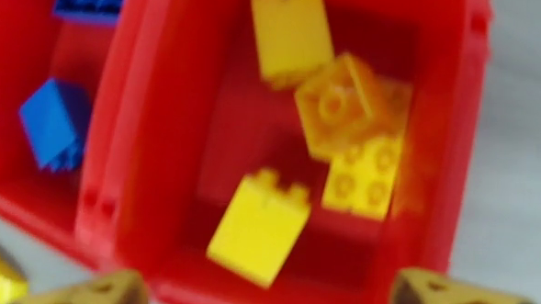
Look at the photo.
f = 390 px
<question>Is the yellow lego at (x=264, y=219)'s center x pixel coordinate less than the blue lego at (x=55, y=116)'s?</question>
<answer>no</answer>
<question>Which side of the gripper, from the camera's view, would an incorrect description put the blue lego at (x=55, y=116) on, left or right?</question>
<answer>right</answer>
